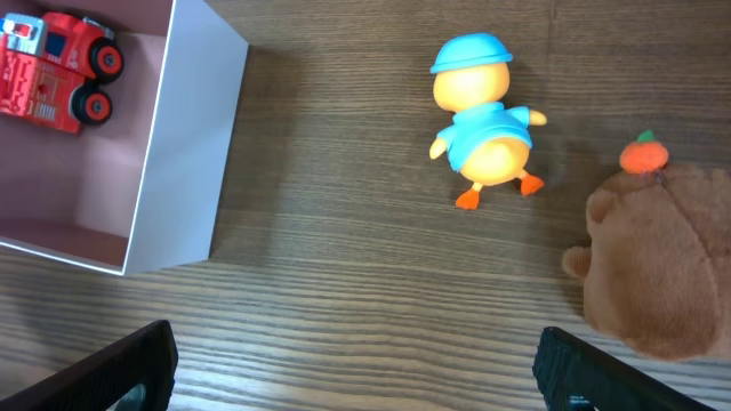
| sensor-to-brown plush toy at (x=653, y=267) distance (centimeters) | 19.5 |
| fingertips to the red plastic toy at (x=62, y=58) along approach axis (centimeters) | 23.9 |
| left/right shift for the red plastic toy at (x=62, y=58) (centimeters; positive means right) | -23.9 |
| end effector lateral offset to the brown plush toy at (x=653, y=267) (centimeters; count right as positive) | 15.5 |
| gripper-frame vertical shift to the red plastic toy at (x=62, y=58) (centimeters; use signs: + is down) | -5.5 |
